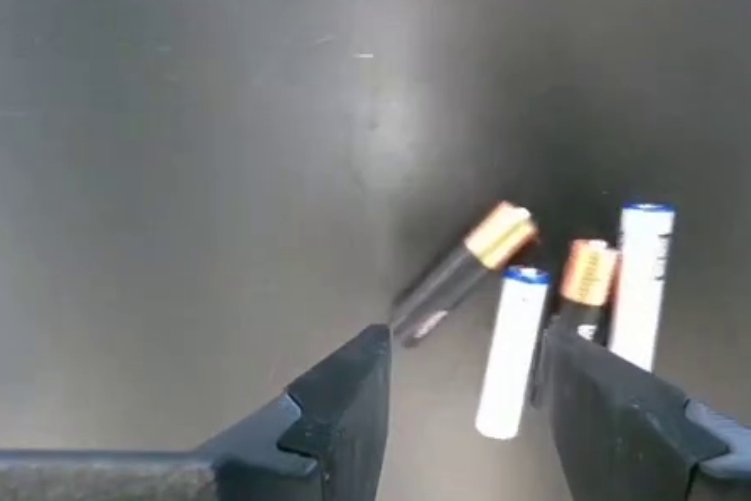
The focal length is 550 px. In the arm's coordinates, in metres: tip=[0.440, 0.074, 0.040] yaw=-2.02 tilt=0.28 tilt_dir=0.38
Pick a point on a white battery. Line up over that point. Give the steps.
White battery: at (524, 294)
Where the gripper would land: (482, 318)
Offset right in the picture: about 0.010 m
Offset up in the picture: about 0.008 m
Picture right, in the arm's axes = (cos(yaw), sin(yaw)) = (cos(-2.02), sin(-2.02)) = (-0.434, -0.901)
Picture up, in the arm's axes = (-sin(yaw), cos(yaw)) = (0.901, -0.434)
Move = offset right * picture right + offset up * picture up = 0.010 * (-0.434, -0.901) + 0.008 * (0.901, -0.434) = (0.003, -0.012) m
Goal = tip + move = (0.440, 0.074) + (0.003, -0.012) = (0.443, 0.062) m
Distance to move = sqrt(0.003^2 + (-0.012)^2) = 0.012 m
Lined up before moving (within 0.02 m)? 0.012 < 0.02, so yes
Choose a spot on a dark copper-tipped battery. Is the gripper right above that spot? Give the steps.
Dark copper-tipped battery: at (502, 235)
Where the gripper would land: (482, 318)
Offset right in the picture: about 0.005 m
Offset up in the picture: about 0.022 m
Picture right, in the arm's axes = (cos(yaw), sin(yaw)) = (cos(-2.02), sin(-2.02)) = (-0.434, -0.901)
Picture up, in the arm's axes = (-sin(yaw), cos(yaw)) = (0.901, -0.434)
Move = offset right * picture right + offset up * picture up = 0.005 * (-0.434, -0.901) + 0.022 * (0.901, -0.434) = (0.018, -0.014) m
Goal = tip + move = (0.440, 0.074) + (0.018, -0.014) = (0.458, 0.060) m
Distance to move = sqrt(0.018^2 + (-0.014)^2) = 0.023 m
Lined up (within 0.02 m)? 0.023 >= 0.02, so no
